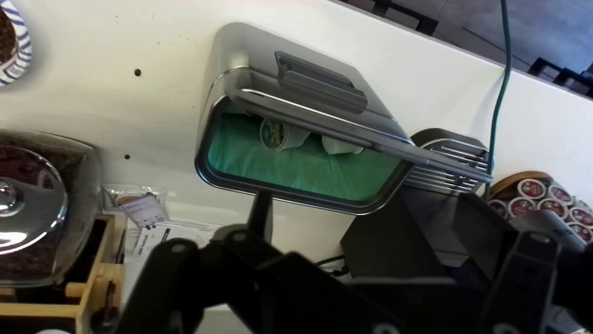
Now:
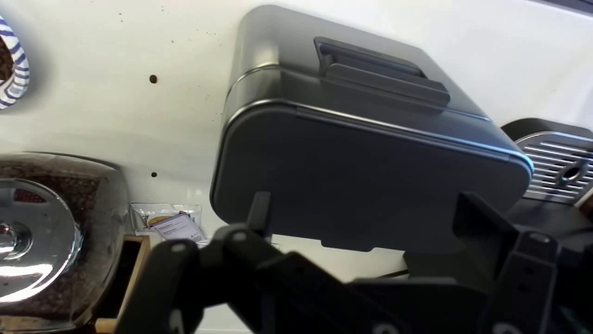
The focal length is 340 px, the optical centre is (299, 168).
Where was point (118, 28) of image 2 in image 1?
[113, 28]
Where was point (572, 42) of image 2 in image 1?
[463, 73]
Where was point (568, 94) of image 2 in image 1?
[462, 111]
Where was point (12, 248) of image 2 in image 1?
[6, 207]
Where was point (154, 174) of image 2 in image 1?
[127, 157]
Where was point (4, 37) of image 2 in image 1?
[15, 25]
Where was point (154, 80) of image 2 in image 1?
[138, 74]
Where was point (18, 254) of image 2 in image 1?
[9, 212]
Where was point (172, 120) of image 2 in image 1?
[150, 109]
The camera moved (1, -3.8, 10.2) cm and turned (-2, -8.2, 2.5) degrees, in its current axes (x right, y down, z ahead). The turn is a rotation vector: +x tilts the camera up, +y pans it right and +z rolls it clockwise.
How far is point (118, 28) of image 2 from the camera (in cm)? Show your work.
In image 1: (113, 28)
Lens distortion: small
Without the rotation = (113, 28) rotated by (2, 8.2, -2.5) degrees = (164, 30)
Parallax in x = 164 − 118 = 46 px
Pixels from centre = 164 − 299 = -135 px
Depth = (focal length × move right − pixels from centre × move ahead) ÷ parallax = (340 × 1 − (-135) × 10.2) ÷ 46 = (340 − (-1377)) ÷ 46 = 1717 ÷ 46 = 37.3 cm
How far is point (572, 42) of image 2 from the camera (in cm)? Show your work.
In image 1: (463, 73)
Lens distortion: small
Without the rotation = (463, 73) rotated by (2, 8.2, -2.5) degrees = (525, 42)
Parallax in x = 525 − 572 = -47 px
Pixels from centre = 525 − 299 = 226 px
Depth = (focal length × move right − pixels from centre × move ahead) ÷ parallax = (340 × 1 − 226 × 10.2) ÷ (-47) = (340 − 2305.2) ÷ (-47) = -1965.2 ÷ (-47) = 41.8 cm
